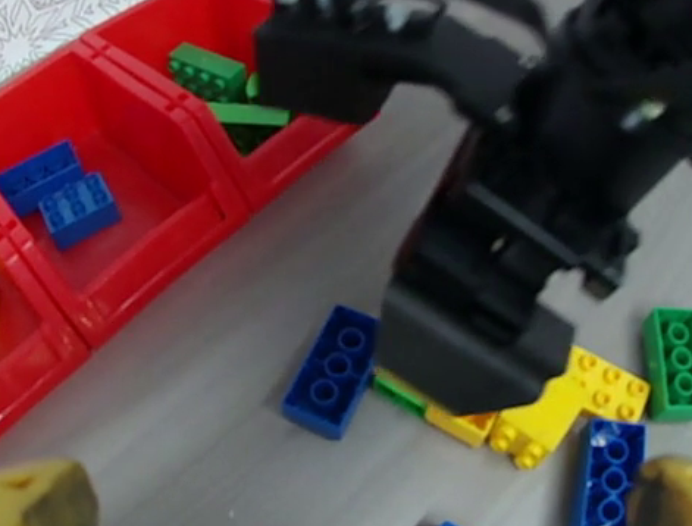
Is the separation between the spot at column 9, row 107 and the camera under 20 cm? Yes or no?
No

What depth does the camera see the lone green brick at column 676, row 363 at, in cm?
30.1 cm

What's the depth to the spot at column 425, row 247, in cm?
16.9 cm

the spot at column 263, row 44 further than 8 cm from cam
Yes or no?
Yes

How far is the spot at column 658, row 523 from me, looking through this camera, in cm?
8.4 cm

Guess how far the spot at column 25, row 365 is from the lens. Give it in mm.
280 mm

